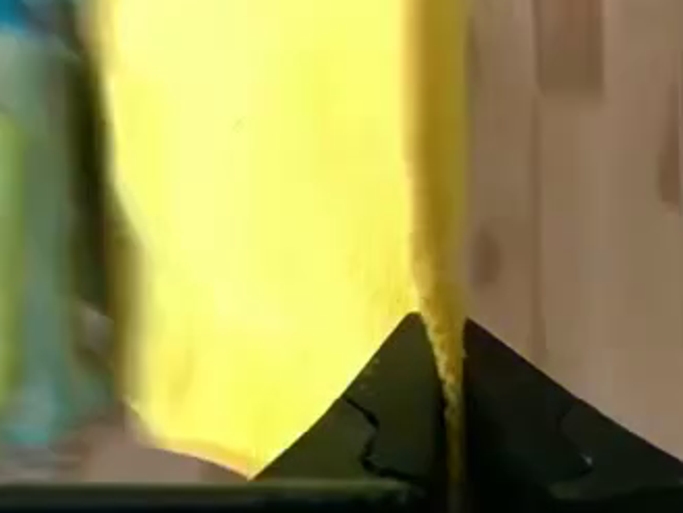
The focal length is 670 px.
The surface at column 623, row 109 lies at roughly 0.389 m from the camera.
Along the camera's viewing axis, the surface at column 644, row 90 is 0.390 m out.
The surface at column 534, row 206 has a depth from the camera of 0.386 m.
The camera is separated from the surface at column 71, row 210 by 0.346 m.
